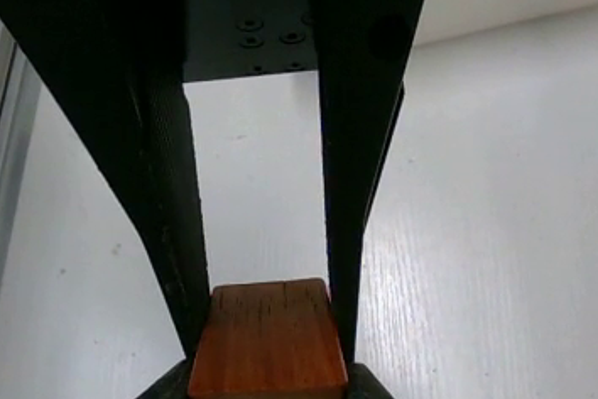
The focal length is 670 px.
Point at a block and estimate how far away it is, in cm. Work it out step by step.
Location: (271, 374)
Edge pixels: (193, 367), (341, 356)
Size in the image = sqrt((341 - 193)^2 + (367 - 356)^2) = 148 px
Real size ≈ 3.1 cm
Depth = focal length * real size / size in the image = 670 * 3.1 / 148 = 14.0 cm
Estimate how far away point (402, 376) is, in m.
0.40
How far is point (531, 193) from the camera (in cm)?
43.7
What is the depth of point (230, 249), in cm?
45.2
